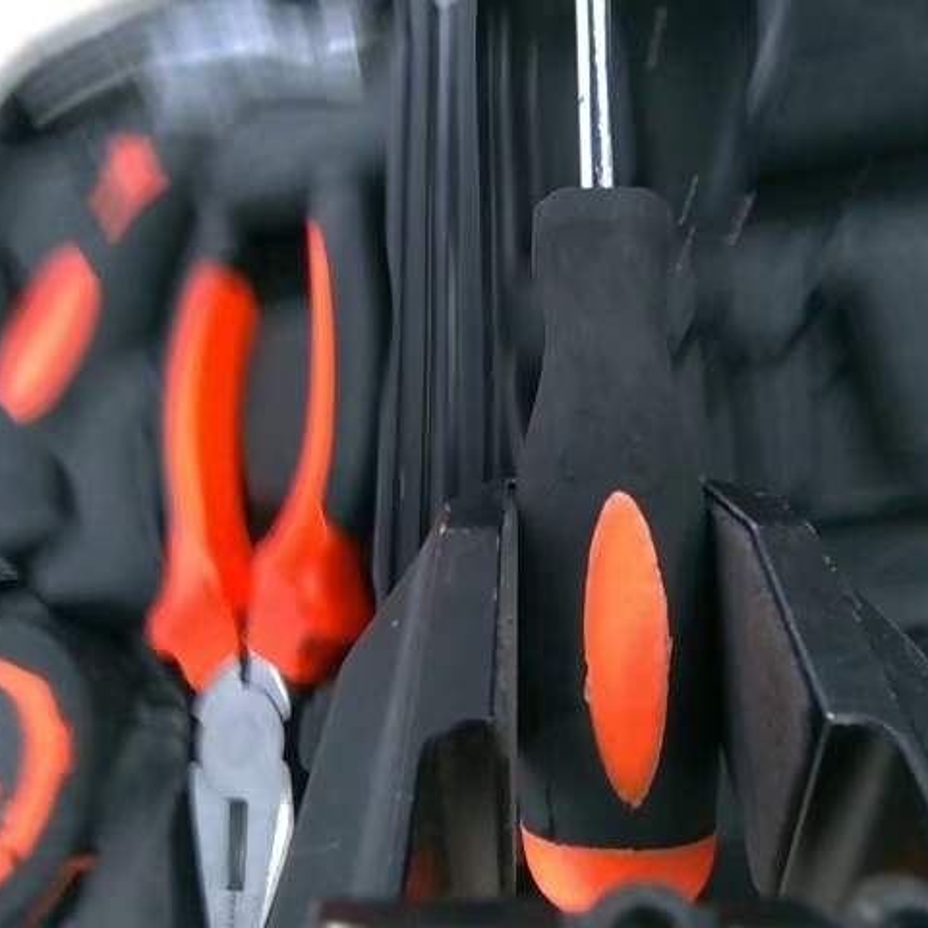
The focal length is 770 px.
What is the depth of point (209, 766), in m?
0.129
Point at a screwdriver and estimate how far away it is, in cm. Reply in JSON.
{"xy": [617, 638], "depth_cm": 7.6}
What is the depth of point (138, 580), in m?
0.144
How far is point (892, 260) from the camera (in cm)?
12.4
